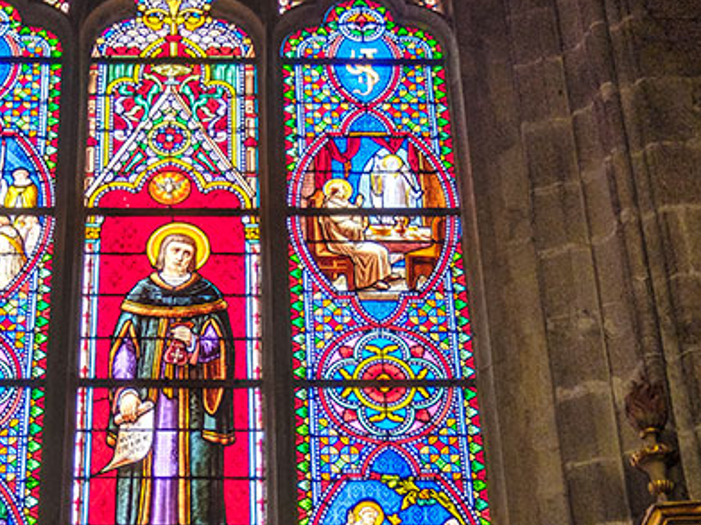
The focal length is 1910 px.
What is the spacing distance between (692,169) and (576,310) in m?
0.69

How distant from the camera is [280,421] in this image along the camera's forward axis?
7116mm

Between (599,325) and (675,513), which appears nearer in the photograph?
(675,513)

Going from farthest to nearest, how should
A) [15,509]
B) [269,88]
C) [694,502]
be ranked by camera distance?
[269,88] > [15,509] > [694,502]

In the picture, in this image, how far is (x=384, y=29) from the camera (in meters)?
8.48

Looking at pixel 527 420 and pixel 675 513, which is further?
pixel 527 420

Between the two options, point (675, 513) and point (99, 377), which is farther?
point (99, 377)

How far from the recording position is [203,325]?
7.40m

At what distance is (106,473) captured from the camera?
6.99 meters

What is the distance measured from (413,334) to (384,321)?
12 centimetres

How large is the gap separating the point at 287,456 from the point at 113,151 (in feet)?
5.39

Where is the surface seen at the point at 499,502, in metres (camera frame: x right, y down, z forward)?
(0.54, 0.87, 6.99)

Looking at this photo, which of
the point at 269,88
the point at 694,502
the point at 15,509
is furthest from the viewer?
the point at 269,88

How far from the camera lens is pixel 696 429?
658 cm

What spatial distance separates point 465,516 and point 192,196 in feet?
5.86

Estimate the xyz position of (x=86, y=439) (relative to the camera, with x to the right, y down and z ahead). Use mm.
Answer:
(-985, 664, 7085)

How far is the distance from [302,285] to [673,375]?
1.57 meters

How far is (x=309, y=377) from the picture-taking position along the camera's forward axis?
7.27m

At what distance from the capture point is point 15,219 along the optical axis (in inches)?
302

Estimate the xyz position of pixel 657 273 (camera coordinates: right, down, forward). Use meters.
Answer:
(1.11, 0.04, 7.01)

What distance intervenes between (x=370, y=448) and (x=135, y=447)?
88 cm

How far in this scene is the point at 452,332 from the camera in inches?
295

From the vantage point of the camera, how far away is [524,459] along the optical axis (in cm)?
699
